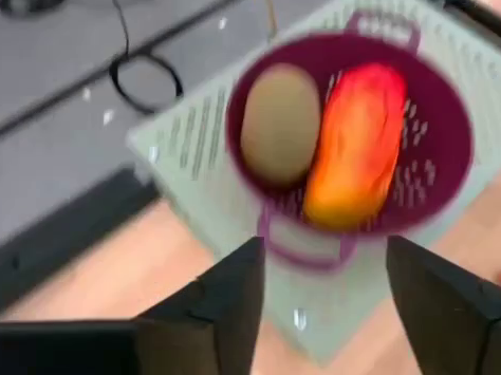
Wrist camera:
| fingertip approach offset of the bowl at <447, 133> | 0.124 meters |
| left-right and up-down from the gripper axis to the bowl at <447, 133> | 0.090 meters to the right, then 0.013 meters up |
